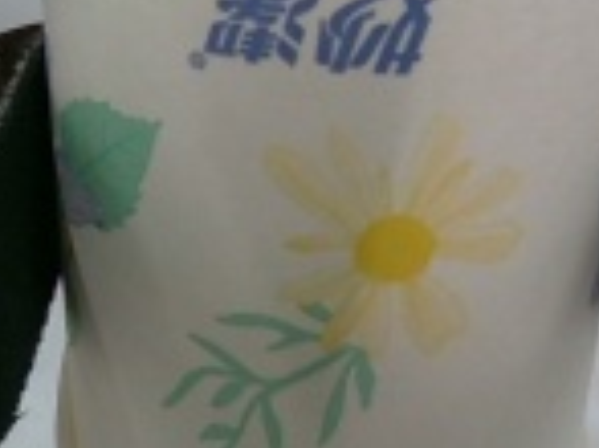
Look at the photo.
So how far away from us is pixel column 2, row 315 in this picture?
about 0.084 meters
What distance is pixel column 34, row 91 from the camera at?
about 0.093 meters
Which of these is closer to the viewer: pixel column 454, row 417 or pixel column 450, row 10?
pixel column 450, row 10
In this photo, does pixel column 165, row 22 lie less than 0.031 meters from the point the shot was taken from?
no
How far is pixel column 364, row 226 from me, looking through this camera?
about 0.078 meters
